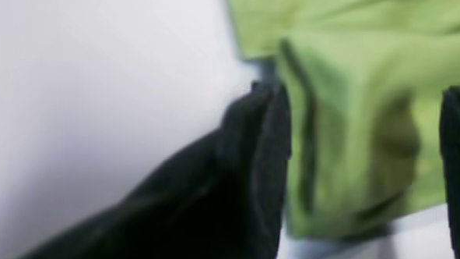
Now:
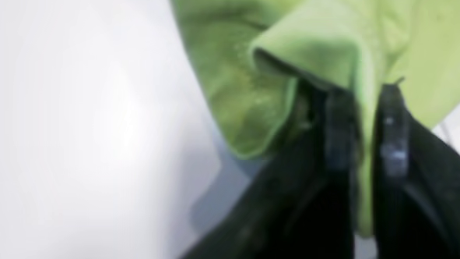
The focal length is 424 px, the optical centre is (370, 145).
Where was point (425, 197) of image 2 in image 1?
on the gripper
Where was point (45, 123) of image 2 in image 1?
out of view
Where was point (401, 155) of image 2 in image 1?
moved
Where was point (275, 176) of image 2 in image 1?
on the gripper
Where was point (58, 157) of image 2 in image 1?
out of view
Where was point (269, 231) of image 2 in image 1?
on the gripper
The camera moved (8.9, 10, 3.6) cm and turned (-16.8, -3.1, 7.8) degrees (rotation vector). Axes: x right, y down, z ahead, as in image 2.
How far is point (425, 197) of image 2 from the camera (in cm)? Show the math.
Same point in image 1: it moves with the camera, so can't triangulate
Depth by eye ≈ 8.1 cm
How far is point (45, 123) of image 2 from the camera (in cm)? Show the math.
Same point in image 1: out of view, so can't triangulate
Depth by eye ≈ 13.0 cm
